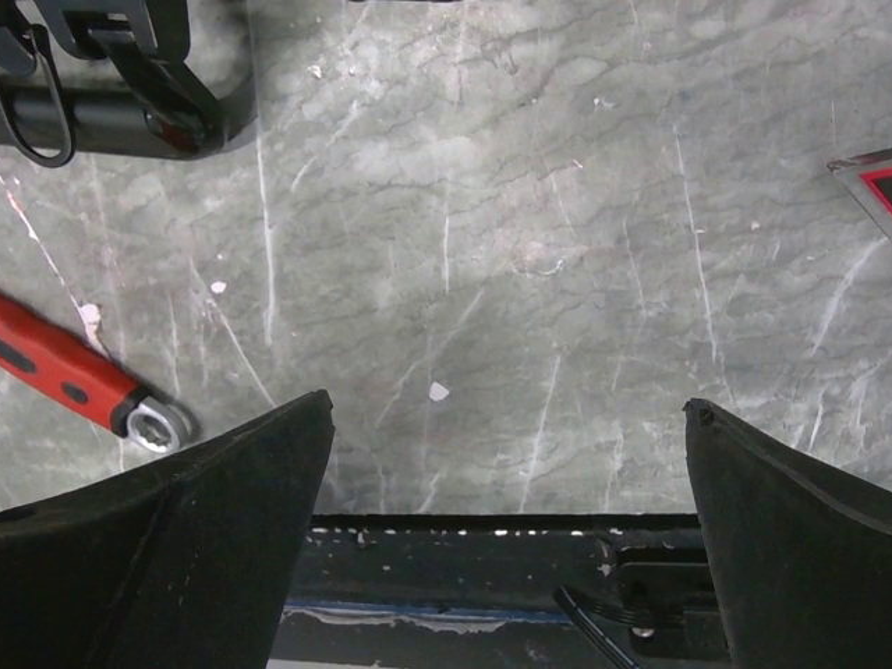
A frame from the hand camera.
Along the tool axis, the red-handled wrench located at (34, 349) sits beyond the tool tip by 9 centimetres.
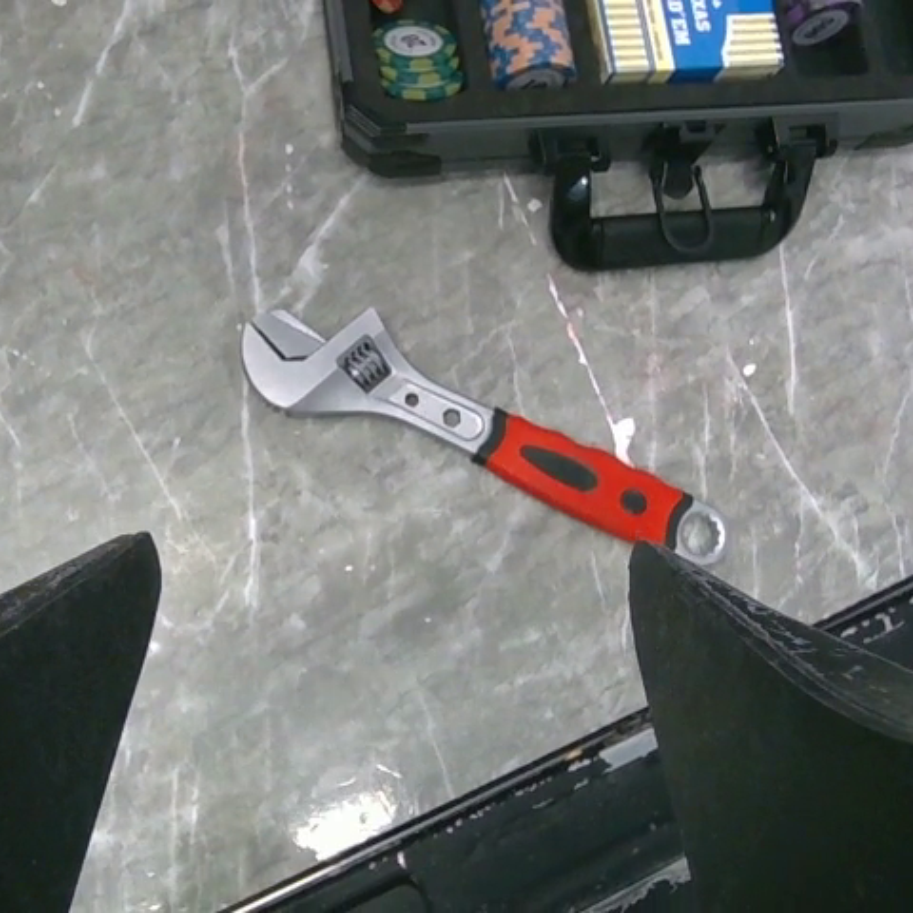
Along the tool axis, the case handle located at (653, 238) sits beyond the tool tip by 27 centimetres.
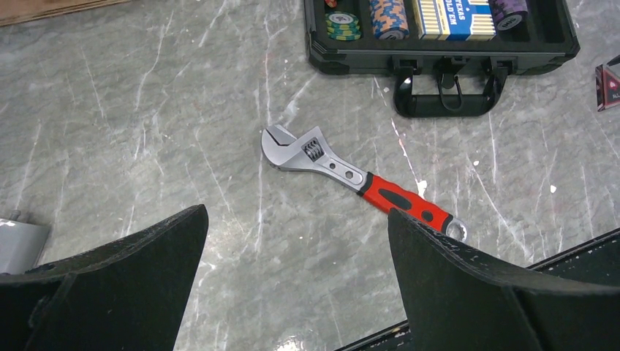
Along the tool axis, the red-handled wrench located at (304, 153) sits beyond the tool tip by 16 centimetres.
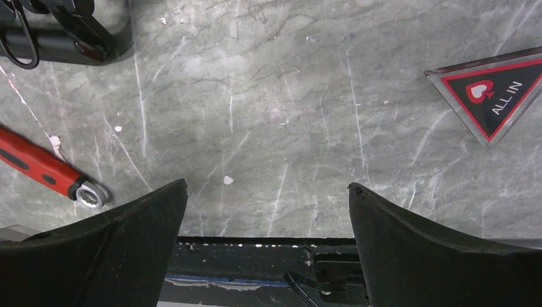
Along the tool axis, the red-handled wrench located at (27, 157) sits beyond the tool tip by 8 centimetres.
